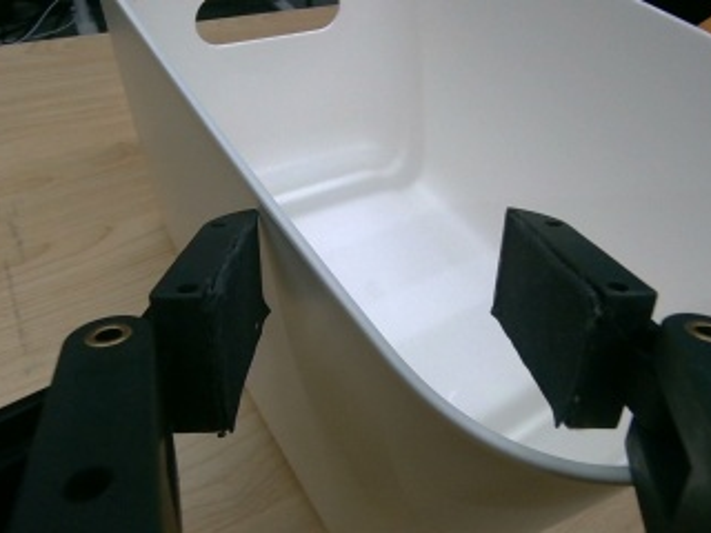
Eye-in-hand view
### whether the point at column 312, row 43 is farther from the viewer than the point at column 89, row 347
yes

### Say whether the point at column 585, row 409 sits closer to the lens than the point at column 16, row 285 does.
yes

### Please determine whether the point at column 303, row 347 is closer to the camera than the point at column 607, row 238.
yes

